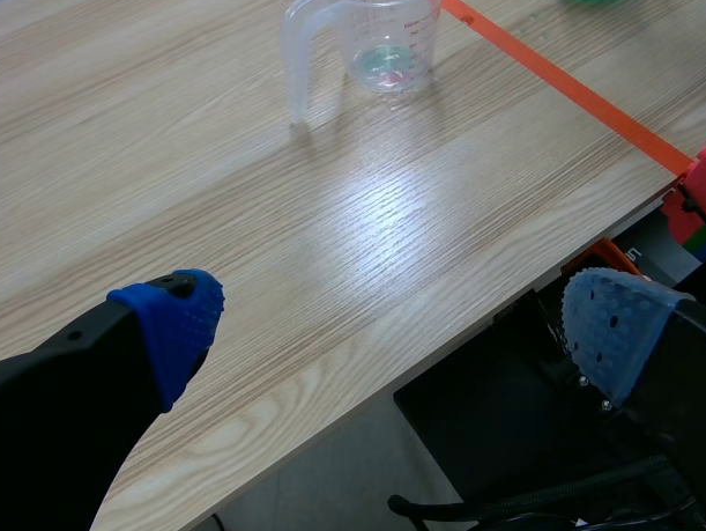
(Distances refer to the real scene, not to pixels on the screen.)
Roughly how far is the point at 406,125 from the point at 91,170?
0.258 metres

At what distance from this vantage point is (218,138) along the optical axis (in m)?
0.375

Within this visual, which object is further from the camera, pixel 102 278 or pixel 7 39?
pixel 7 39

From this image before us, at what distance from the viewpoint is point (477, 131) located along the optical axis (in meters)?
0.351

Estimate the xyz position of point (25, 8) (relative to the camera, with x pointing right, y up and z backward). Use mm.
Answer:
(-355, 279, -497)

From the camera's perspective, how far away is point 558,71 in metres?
0.373

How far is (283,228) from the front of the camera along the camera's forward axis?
0.326 meters

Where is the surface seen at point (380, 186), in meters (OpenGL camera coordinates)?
(0.020, 0.058, -0.335)

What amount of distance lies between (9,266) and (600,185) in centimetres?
43.1

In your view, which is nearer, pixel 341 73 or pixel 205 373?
pixel 205 373

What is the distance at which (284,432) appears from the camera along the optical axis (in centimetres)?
25.9

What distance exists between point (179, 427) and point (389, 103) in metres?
0.286

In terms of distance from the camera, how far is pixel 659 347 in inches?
3.28

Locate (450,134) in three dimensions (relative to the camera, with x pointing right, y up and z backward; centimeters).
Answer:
(7.5, 10.1, -35.2)

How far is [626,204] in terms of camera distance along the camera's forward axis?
0.307 m

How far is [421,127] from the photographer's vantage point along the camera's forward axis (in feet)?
1.177

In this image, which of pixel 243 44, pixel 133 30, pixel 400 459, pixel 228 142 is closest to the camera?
pixel 228 142

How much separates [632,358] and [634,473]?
399 mm

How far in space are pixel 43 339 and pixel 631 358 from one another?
1.114ft

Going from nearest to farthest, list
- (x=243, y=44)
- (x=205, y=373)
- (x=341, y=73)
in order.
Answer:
(x=205, y=373) → (x=341, y=73) → (x=243, y=44)

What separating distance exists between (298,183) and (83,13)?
34.9 cm

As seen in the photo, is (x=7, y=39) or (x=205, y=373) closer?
(x=205, y=373)

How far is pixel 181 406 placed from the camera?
0.889ft
